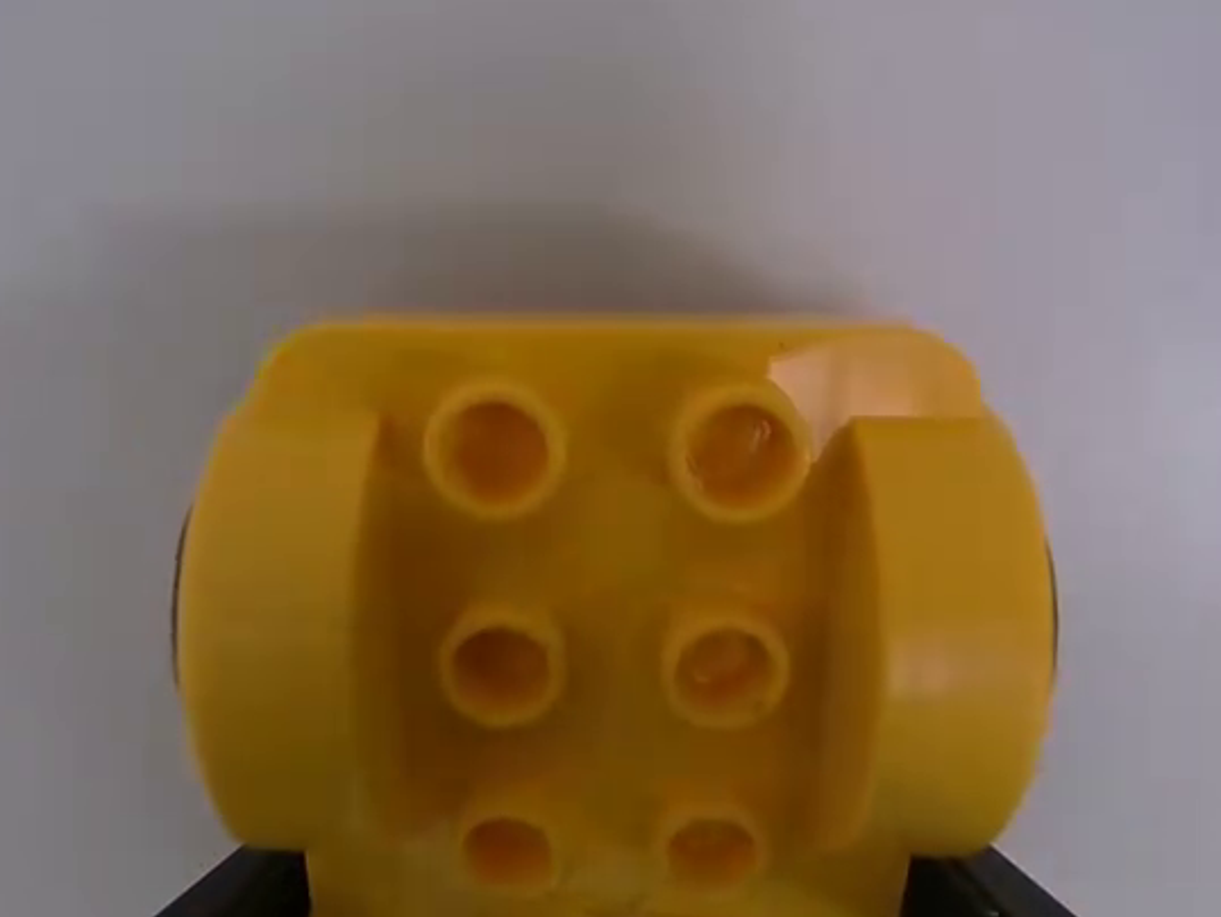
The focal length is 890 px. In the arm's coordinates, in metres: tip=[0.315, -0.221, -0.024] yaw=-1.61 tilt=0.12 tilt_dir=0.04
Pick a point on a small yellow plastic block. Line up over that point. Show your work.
Small yellow plastic block: at (609, 638)
Where the gripper would land: (605, 854)
Error right in the picture ≈ 0.001 m
Error up in the picture ≈ 0.034 m
Picture right, in the arm's axes = (cos(yaw), sin(yaw)) = (cos(-1.61), sin(-1.61)) = (-0.039, -0.999)
Picture up, in the arm's axes = (-sin(yaw), cos(yaw)) = (0.999, -0.039)
Move = error right × picture right + error up × picture up = 0.001 × (-0.039, -0.999) + 0.034 × (0.999, -0.039) = (0.034, -0.002) m
Target = tip + move = (0.315, -0.221) + (0.034, -0.002) = (0.349, -0.223) m
Length of the move = √(0.034² + (-0.002)²) = 0.034 m
Lined up before the move (within 0.02 m)? 0.034 ≥ 0.02, so no
